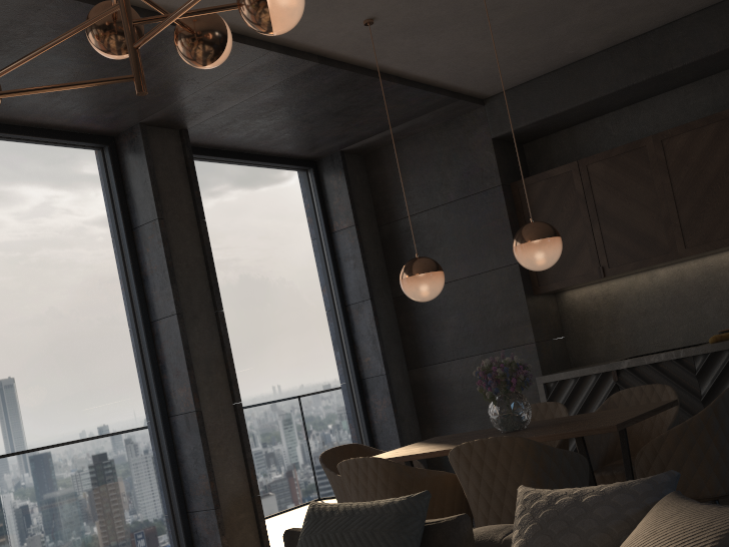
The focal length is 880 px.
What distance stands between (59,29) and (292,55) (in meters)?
1.29

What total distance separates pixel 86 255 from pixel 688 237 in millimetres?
3861

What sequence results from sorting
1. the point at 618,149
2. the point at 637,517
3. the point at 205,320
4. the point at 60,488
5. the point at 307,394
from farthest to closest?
the point at 307,394
the point at 618,149
the point at 205,320
the point at 60,488
the point at 637,517

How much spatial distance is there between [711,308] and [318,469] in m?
3.06

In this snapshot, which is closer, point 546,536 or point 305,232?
point 546,536

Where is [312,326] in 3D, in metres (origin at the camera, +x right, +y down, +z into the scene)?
(-0.39, 0.41, 6.81)

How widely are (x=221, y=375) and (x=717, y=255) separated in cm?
348

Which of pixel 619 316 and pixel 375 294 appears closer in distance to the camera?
pixel 619 316

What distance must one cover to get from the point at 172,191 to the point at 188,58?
277 centimetres

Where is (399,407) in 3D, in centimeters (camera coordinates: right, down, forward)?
(27, 106, 695)

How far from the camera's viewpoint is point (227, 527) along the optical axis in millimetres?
5374

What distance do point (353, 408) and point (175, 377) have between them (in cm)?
187

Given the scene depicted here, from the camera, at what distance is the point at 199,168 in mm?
6310

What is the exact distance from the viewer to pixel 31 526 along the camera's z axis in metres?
4.74

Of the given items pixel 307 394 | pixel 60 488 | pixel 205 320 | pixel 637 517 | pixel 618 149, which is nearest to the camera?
pixel 637 517

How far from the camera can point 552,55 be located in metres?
5.98

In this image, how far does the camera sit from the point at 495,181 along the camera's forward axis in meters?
6.61

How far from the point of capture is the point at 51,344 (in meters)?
5.10

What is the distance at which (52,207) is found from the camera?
5.33 m

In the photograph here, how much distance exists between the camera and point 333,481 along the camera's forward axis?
4756mm

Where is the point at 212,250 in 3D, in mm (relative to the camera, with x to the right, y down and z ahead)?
(-1043, -150, 6212)

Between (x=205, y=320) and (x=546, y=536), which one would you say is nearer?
(x=546, y=536)

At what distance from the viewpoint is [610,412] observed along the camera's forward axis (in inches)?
167
